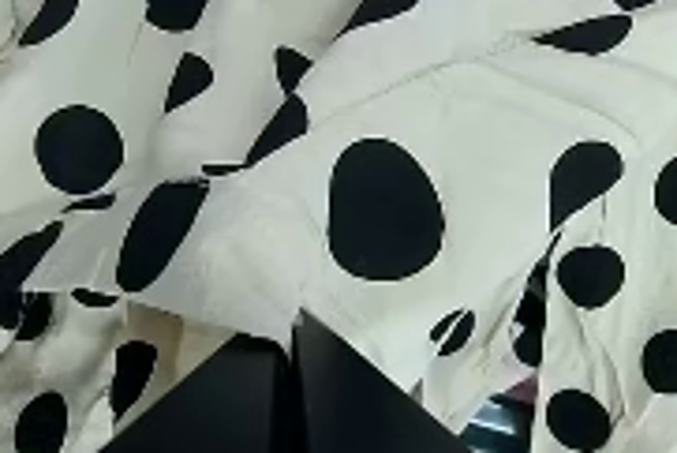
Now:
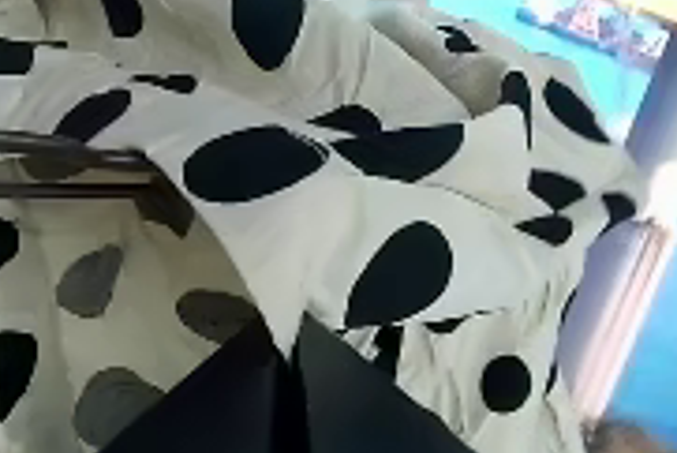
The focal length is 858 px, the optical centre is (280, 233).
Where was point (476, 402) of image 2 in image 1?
[637, 382]
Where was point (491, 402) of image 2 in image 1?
[655, 382]
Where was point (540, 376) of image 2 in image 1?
out of view
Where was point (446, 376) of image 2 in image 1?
[600, 354]
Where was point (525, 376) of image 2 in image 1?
out of view
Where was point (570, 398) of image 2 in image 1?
out of view
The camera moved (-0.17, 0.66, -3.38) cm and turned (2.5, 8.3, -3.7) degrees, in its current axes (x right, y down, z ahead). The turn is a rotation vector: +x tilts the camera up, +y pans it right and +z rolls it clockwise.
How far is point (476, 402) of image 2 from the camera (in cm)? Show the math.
Match in image 1: (637, 382)
Lens distortion: small
Without the rotation = (637, 382) rotated by (-2.5, -8.3, 3.7) degrees = (490, 431)
Shift in y = 431 - 402 = 29 px
Pixels from centre = 431 - 233 = 198 px
Depth = (focal length * move down - pixels from centre * move ahead) / shift = (858 * 0.66 - 198 * (-3.38)) / 29 = (566.28 - (-669.24)) / 29 = 1235.52 / 29 = 42.6 cm
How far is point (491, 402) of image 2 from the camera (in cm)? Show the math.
Match in image 1: (655, 382)
Lens distortion: small
Without the rotation = (655, 382) rotated by (-2.5, -8.3, 3.7) degrees = (507, 432)
Shift in y = 432 - 402 = 30 px
Pixels from centre = 432 - 233 = 199 px
Depth = (focal length * move down - pixels from centre * move ahead) / shift = (858 * 0.66 - 199 * (-3.38)) / 30 = (566.28 - (-672.62)) / 30 = 1238.9 / 30 = 41.3 cm
